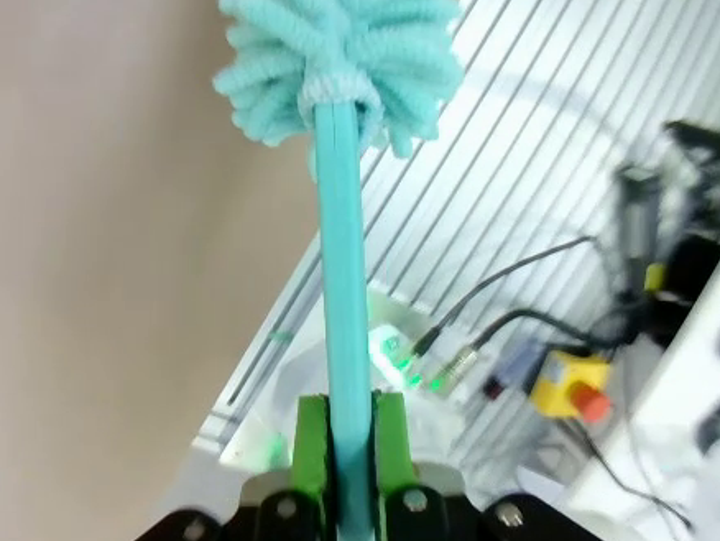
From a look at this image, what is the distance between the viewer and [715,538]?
583mm

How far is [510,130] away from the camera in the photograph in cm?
58.6

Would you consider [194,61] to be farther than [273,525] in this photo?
Yes

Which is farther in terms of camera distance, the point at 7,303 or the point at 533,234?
the point at 533,234

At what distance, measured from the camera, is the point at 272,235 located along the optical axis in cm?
38.4

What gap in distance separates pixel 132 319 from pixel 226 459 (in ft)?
0.952

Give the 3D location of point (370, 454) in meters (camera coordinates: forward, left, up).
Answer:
(0.139, -0.003, -0.044)

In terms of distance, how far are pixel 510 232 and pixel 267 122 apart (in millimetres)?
517

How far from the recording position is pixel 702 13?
0.622 metres

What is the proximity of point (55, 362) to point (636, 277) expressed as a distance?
2.112 feet

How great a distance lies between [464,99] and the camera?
1.824 feet

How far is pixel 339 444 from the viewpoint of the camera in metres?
0.138

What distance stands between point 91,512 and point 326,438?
1.255ft

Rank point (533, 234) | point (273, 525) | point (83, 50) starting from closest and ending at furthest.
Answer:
point (273, 525) → point (83, 50) → point (533, 234)

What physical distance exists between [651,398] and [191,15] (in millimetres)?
666

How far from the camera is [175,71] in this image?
32.1 cm

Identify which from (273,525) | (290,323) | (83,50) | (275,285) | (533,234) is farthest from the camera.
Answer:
(533,234)

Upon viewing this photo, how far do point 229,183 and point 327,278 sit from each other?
0.240m

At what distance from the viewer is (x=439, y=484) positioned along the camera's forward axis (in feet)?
0.398

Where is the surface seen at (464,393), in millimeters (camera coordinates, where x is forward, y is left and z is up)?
(675, -122, -142)

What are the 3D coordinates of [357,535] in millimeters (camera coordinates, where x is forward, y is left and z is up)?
(139, 0, -66)

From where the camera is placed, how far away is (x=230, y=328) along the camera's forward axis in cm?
39.9

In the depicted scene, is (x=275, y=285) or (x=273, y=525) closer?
(x=273, y=525)
